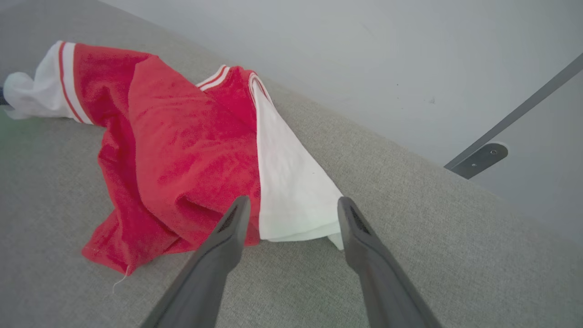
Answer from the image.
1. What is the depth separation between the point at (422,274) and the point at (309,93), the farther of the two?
Roughly 288 mm.
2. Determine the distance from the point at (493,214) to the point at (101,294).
Estimated: 405 mm.
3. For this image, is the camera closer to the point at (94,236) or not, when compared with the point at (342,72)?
Yes.
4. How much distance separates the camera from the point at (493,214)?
Roughly 259 mm.
